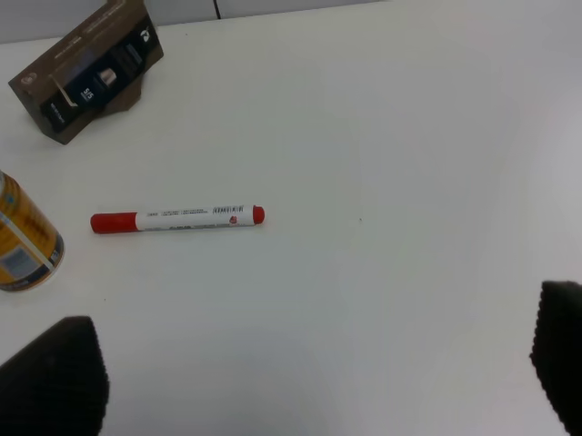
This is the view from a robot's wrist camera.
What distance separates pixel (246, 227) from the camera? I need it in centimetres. 45.8
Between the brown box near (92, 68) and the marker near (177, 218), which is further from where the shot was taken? brown box
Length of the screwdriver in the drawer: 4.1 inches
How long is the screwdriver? The screwdriver is 4.1 inches long.
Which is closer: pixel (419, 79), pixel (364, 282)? pixel (364, 282)
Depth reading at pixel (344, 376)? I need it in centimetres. 37.2
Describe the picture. A red and white marker lies on a white surface, with a dark box and an orange-yellow container at the left and black gripper fingers at the lower edges.
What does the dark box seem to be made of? Cardboard
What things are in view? A red and white marker, a dark brown box, part of an orange-yellow cylindrical container and black gripper fingers are in view.
